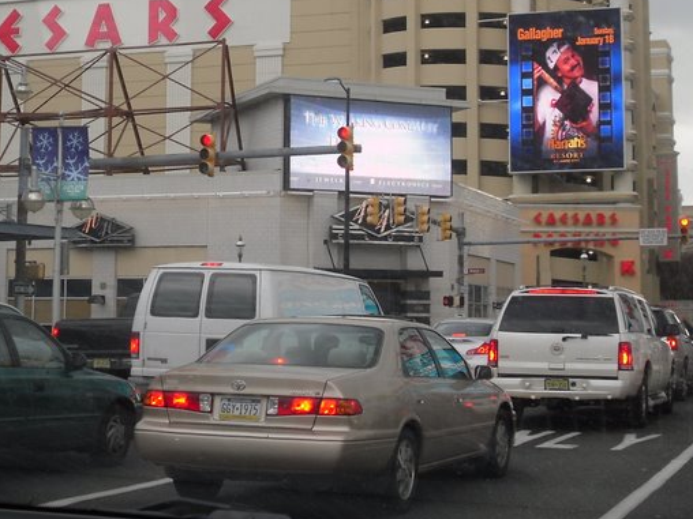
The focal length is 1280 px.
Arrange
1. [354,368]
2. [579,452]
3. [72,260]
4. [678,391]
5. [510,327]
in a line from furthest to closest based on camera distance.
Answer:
[72,260] > [678,391] > [510,327] > [579,452] > [354,368]

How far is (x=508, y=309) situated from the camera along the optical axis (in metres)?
17.8

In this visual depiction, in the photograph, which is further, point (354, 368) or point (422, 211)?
point (422, 211)

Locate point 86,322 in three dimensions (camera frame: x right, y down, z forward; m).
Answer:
(-4.96, 1.19, 24.50)

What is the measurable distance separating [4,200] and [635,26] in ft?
98.8

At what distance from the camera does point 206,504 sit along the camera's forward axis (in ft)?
11.4

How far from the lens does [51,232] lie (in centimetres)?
2915

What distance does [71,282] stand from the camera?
52.0 meters

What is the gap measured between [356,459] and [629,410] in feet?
36.0

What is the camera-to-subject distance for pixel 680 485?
7866 mm

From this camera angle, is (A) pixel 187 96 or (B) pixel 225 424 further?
(A) pixel 187 96

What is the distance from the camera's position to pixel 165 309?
56.0ft

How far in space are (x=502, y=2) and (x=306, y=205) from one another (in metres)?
31.1

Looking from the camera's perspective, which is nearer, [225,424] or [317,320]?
[225,424]

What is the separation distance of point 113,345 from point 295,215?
92.0 ft

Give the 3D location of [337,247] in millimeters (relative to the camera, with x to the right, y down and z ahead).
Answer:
(-364, -509, 52031)

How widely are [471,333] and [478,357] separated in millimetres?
3234

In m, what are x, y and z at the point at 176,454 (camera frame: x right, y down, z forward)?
(-0.95, 1.09, 7.25)

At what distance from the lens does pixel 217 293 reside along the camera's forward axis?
55.8ft

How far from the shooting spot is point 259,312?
663 inches

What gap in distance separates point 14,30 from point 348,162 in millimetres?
35379

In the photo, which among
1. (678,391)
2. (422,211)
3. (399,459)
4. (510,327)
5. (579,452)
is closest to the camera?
(399,459)

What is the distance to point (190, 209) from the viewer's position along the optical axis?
169 feet
